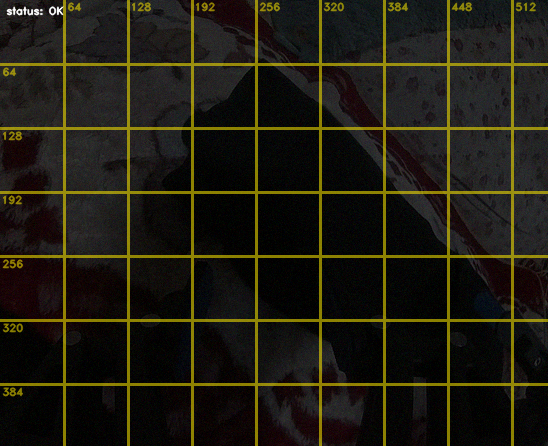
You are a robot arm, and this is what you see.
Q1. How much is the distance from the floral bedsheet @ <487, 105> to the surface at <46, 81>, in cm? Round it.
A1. 67cm

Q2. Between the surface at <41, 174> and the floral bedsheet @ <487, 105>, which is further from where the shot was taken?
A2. The floral bedsheet @ <487, 105>

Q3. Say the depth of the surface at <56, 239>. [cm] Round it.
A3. 10cm

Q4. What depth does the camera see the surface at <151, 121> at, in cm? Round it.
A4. 16cm

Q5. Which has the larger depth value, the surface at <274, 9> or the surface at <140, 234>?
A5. The surface at <274, 9>

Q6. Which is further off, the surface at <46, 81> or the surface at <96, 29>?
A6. The surface at <96, 29>

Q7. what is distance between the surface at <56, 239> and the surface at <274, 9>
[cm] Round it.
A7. 44cm

